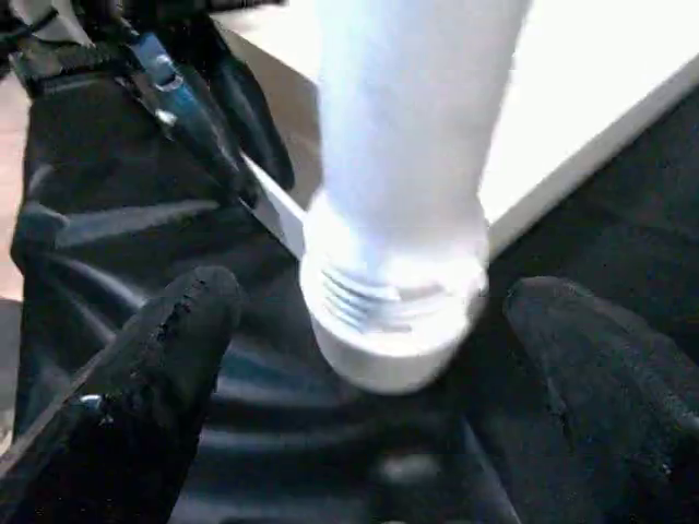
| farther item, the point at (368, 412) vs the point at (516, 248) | The point at (516, 248) |
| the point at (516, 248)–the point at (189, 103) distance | 16 cm |
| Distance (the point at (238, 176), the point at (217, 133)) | 2 cm |
